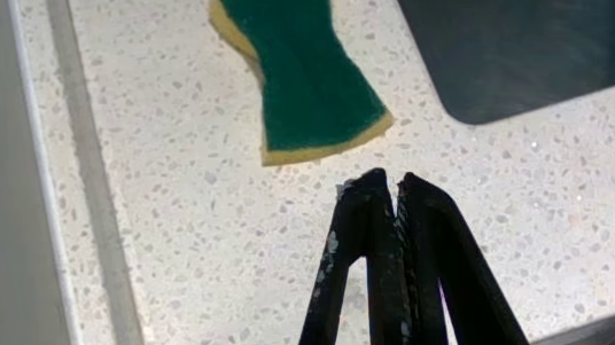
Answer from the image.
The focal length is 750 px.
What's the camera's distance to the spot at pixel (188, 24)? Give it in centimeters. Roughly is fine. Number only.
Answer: 38
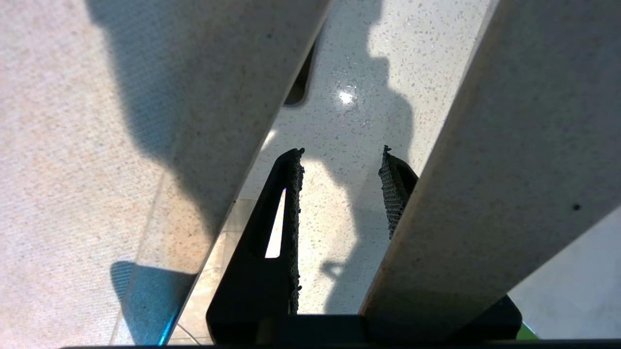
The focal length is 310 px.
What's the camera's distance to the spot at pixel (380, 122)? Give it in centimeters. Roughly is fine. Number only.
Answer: 33
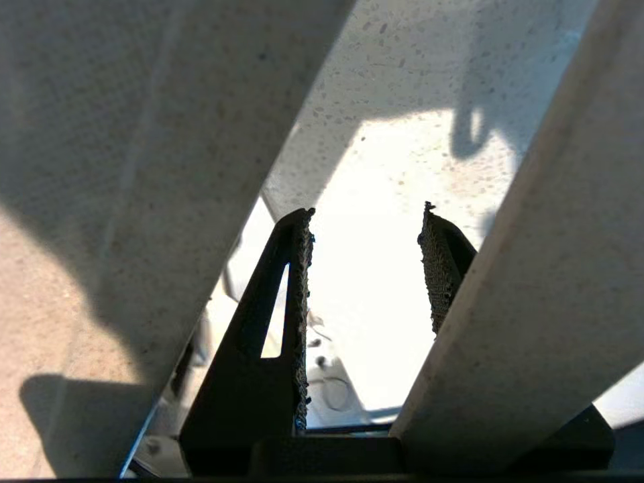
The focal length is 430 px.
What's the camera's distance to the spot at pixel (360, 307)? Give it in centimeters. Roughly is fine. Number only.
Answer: 29
